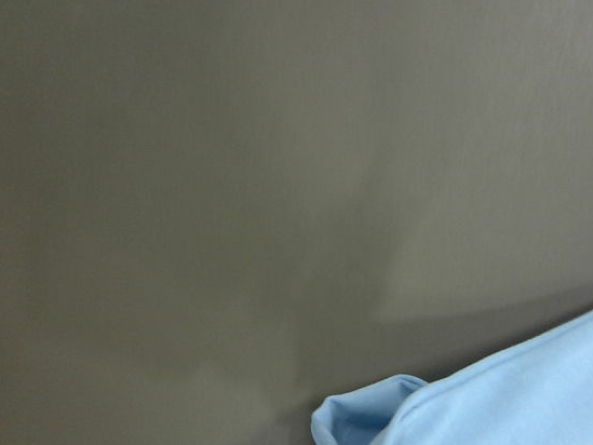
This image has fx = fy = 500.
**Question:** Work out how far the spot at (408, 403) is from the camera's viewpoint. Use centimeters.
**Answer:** Approx. 18.4cm.

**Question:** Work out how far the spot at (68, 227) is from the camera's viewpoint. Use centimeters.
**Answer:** Approx. 17.6cm.

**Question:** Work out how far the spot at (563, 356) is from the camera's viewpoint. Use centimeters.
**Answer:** Approx. 19.1cm.

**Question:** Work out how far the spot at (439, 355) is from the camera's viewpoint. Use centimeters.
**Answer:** Approx. 18.8cm.

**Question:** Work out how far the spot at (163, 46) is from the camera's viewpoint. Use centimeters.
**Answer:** Approx. 17.9cm.

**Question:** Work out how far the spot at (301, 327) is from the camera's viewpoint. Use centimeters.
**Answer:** Approx. 18.3cm.

